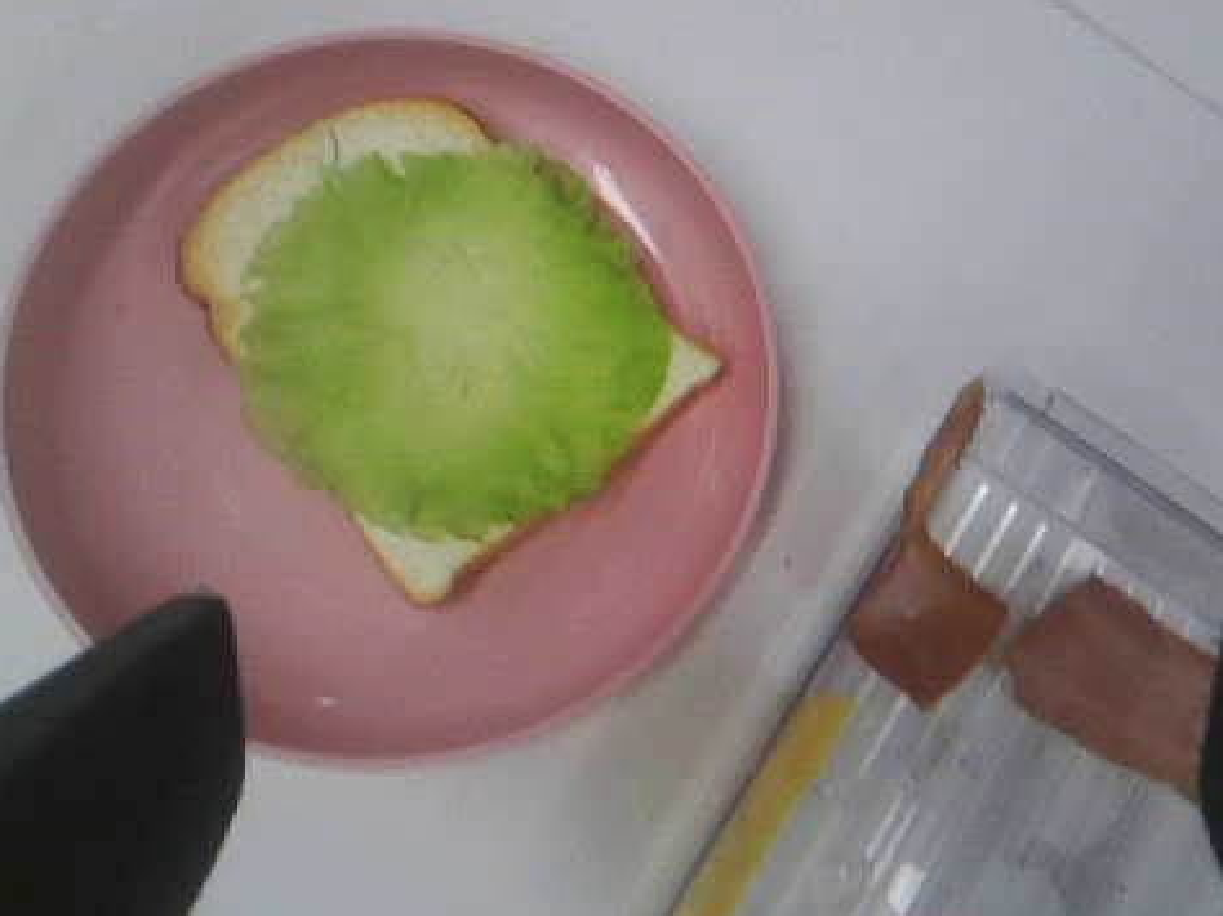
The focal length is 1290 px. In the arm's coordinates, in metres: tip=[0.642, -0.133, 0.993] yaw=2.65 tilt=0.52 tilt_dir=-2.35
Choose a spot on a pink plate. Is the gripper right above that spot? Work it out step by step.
Pink plate: pixel (143, 486)
Where the gripper would land: (570, 587)
Offset right in the picture ~ -0.116 m
Offset up in the picture ~ 0.028 m
Picture right, in the arm's axes = (cos(yaw), sin(yaw)) = (cos(2.65), sin(2.65)) = (-0.882, 0.472)
Picture up, in the arm's axes = (-sin(yaw), cos(yaw)) = (-0.472, -0.882)
Move = offset right * picture right + offset up * picture up = -0.116 * (-0.882, 0.472) + 0.028 * (-0.472, -0.882) = (0.089, -0.079) m
Goal = tip + move = (0.642, -0.133) + (0.089, -0.079) = (0.731, -0.212) m
Length of the move = sqrt(0.089**2 + (-0.079)**2) = 0.119 m
Lined up (within 0.02 m)? 0.119 >= 0.02, so no
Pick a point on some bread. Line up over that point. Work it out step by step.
Bread: pixel (393, 125)
Where the gripper would land: (570, 587)
Offset right in the picture ~ -0.053 m
Offset up in the picture ~ 0.131 m
Picture right, in the arm's axes = (cos(yaw), sin(yaw)) = (cos(2.65), sin(2.65)) = (-0.882, 0.472)
Picture up, in the arm's axes = (-sin(yaw), cos(yaw)) = (-0.472, -0.882)
Move = offset right * picture right + offset up * picture up = -0.053 * (-0.882, 0.472) + 0.131 * (-0.472, -0.882) = (-0.015, -0.141) m
Goal = tip + move = (0.642, -0.133) + (-0.015, -0.141) = (0.627, -0.274) m
Length of the move = sqrt((-0.015)**2 + (-0.141)**2) = 0.142 m
Lined up to begin with (within 0.02 m)? 0.142 >= 0.02, so no
